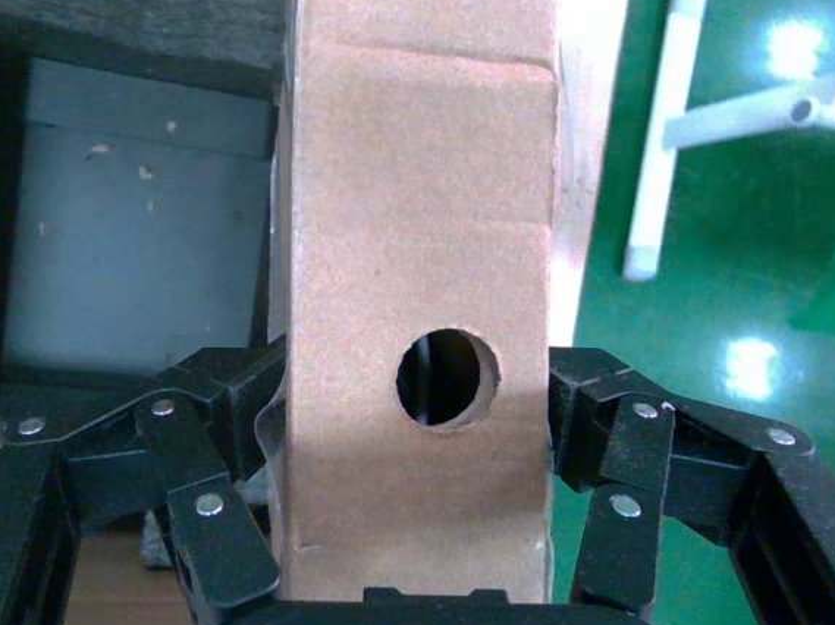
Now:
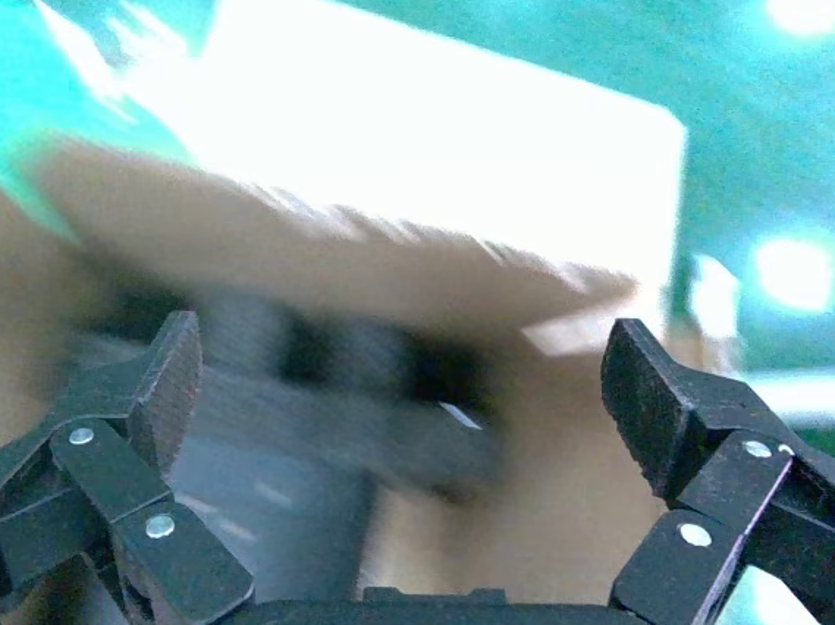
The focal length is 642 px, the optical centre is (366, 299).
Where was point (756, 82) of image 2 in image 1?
out of view
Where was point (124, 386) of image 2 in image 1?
on the gripper
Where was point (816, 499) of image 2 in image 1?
on the gripper
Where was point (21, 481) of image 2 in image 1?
on the gripper
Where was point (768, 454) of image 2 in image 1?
on the gripper
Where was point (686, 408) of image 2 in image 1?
on the gripper
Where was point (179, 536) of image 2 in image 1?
on the gripper
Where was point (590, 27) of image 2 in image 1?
out of view
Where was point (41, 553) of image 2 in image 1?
on the gripper
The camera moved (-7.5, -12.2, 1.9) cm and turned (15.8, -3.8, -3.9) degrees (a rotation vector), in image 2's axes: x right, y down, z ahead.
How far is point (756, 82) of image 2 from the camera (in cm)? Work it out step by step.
Same point in image 1: out of view, so can't triangulate
Depth ≈ 46.0 cm
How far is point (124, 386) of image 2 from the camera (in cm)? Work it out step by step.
Same point in image 1: it moves with the camera, so can't triangulate
Depth ≈ 11.6 cm
